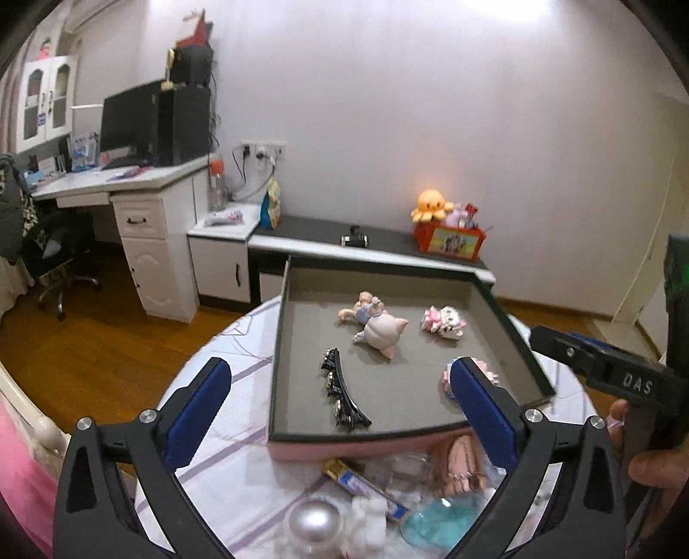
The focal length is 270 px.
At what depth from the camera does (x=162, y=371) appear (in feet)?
3.054

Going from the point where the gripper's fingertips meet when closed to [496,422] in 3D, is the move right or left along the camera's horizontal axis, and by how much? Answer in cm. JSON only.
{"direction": "right", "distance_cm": 5.1}

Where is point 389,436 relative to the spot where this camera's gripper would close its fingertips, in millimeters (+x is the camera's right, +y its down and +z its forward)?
(36, 75, 33)

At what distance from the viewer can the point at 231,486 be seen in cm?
15.0

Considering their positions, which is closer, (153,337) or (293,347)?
(293,347)

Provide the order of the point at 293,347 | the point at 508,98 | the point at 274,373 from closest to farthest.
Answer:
the point at 274,373 → the point at 293,347 → the point at 508,98

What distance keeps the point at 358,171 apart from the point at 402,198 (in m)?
0.274

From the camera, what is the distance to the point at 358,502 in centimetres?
14.8

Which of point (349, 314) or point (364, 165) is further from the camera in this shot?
point (364, 165)

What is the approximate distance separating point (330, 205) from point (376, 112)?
54.8 centimetres

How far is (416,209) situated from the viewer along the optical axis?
1331 millimetres

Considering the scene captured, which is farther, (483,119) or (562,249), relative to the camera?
(562,249)

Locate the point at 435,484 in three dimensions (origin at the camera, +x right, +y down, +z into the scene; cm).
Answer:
(7.9, 16.5, 15.9)

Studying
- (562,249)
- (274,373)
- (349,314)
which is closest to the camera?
(274,373)

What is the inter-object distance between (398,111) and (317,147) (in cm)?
44.4

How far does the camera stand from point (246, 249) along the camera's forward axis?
1.096 meters

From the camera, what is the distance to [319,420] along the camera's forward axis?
8.47 inches

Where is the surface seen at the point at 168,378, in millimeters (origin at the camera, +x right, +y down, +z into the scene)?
(-723, 408, 910)

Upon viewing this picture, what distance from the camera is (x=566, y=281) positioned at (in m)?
1.539

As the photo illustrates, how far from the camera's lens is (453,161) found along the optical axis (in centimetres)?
118.4

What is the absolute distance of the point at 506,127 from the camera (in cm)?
103.4

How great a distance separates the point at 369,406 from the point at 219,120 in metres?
1.449

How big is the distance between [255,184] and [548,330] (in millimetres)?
1407

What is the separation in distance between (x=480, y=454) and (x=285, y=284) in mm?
265

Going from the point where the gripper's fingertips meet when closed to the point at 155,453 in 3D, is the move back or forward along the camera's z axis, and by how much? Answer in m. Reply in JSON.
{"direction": "back", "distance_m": 0.085}

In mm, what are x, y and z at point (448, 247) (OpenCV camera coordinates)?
(546, -177, 1232)

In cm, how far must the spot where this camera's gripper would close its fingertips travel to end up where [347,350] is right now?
16.7
